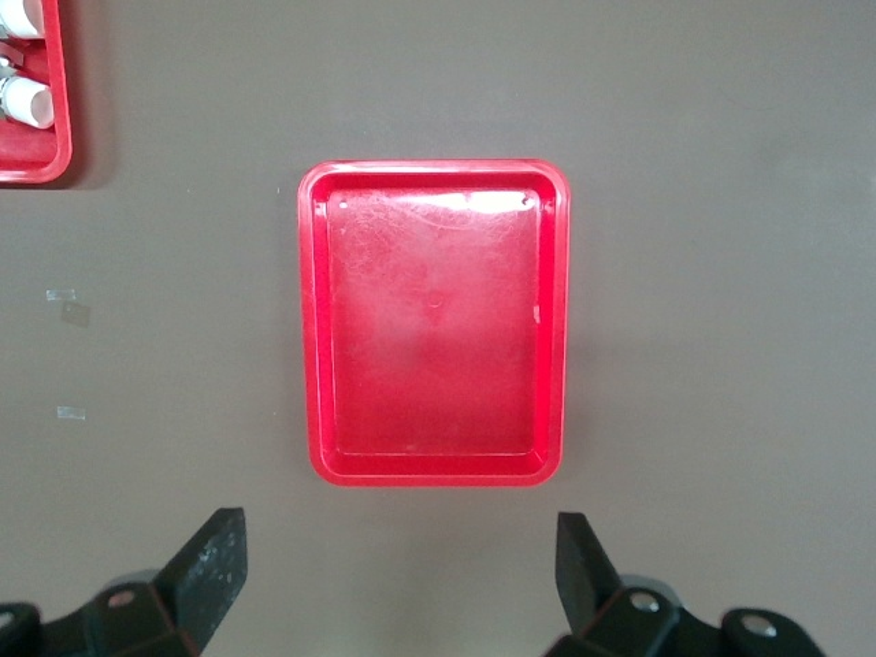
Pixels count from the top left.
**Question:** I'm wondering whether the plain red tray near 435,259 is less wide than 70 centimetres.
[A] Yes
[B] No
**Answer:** A

